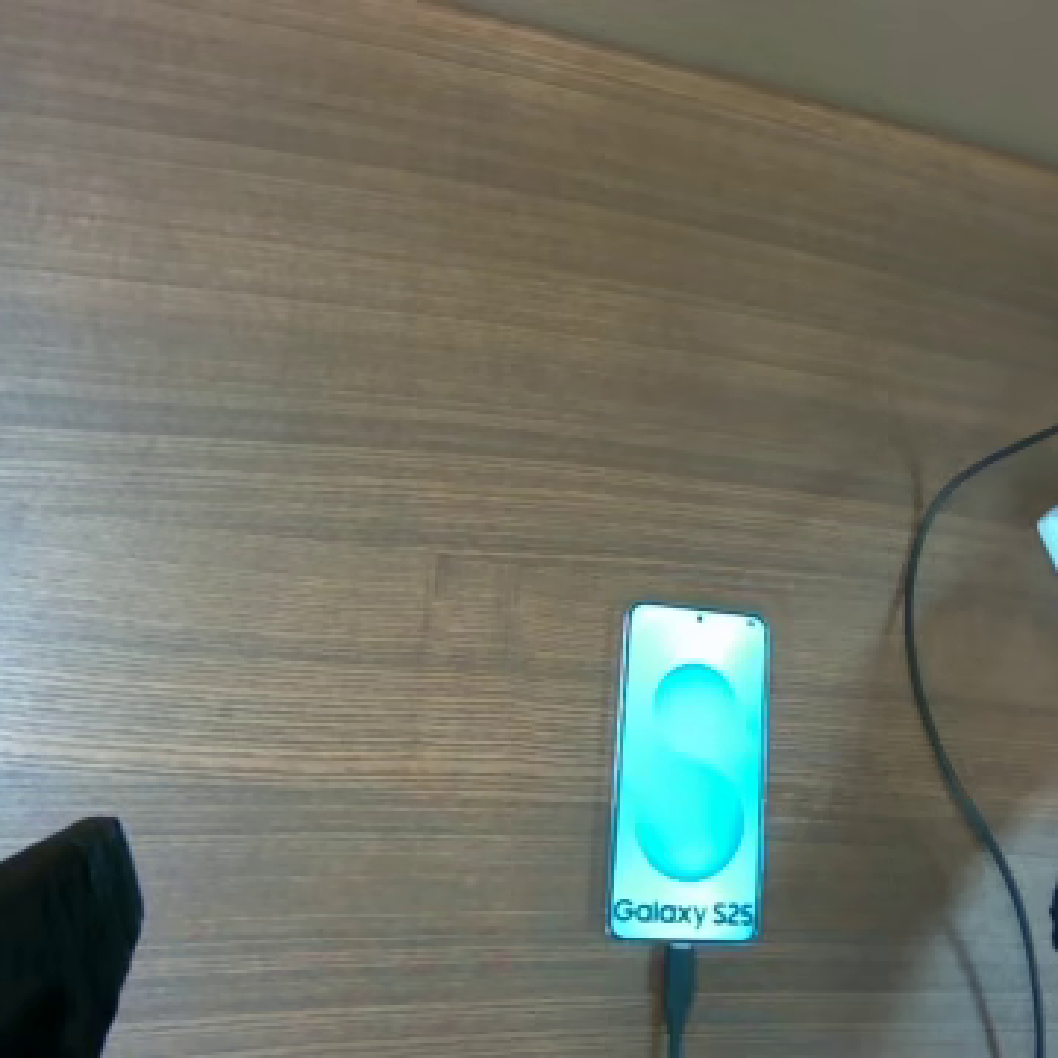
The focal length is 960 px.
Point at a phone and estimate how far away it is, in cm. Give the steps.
Position in the image: (695, 674)
Edge pixels: (683, 942), (700, 611)
Size in the image = sqrt((700 - 683)**2 + (942 - 611)**2) = 331 px
Real size ~ 14.4 cm
Distance from the camera = focal length * real size / size in the image = 960 * 14.4 / 331 = 41.8 cm
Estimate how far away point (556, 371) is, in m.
0.460
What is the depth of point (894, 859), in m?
0.453
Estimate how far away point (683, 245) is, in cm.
49.7
